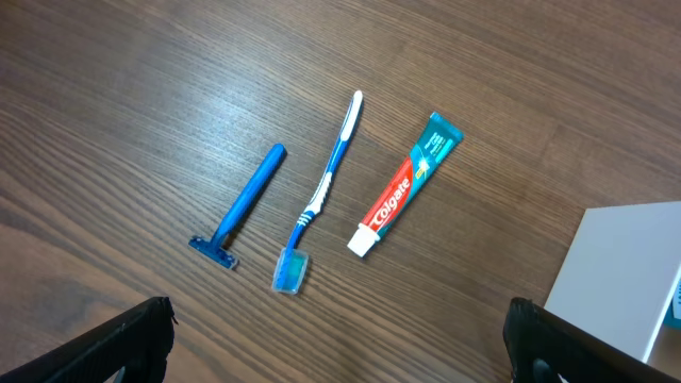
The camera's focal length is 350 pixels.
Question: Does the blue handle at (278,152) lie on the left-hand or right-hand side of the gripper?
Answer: Left!

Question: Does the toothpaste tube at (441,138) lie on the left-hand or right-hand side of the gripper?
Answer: Right!

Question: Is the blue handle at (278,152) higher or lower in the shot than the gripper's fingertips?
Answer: Higher.

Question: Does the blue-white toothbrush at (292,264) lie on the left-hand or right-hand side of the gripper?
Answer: Left!

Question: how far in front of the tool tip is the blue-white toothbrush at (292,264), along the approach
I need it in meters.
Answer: 0.158 m forward.

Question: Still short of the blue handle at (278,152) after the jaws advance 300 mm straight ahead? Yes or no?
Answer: No

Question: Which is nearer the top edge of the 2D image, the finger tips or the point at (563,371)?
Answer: The finger tips.

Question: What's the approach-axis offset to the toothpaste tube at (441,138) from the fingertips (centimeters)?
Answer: About 22.5 cm.

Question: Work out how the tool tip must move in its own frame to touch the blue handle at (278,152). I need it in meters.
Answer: 0.054 m left; 0.028 m down; 0.211 m forward.

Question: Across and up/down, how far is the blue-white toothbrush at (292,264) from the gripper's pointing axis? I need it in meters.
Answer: 0.040 m left; 0.106 m down.

